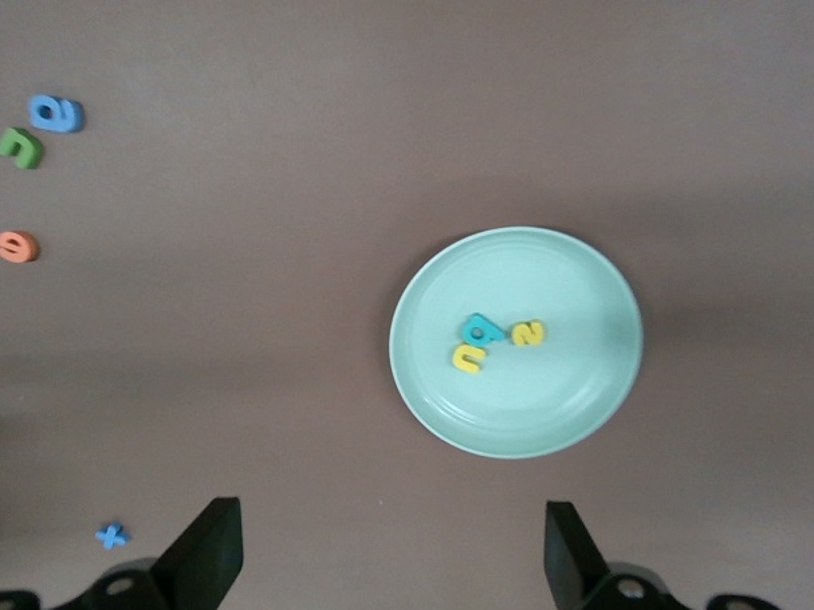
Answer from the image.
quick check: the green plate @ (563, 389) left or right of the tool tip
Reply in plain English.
Right, judging by the image.
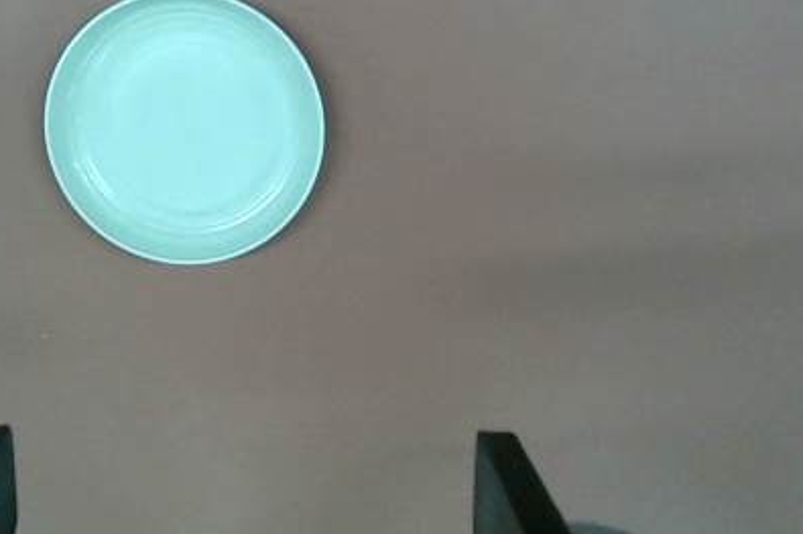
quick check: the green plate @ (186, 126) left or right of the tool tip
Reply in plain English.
Left, judging by the image.
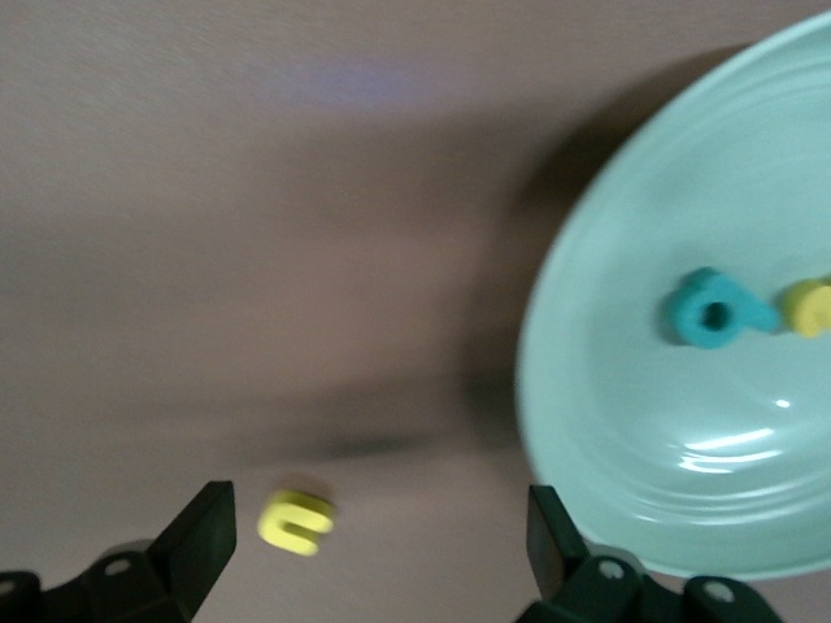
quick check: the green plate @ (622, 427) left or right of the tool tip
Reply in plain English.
Right, judging by the image.
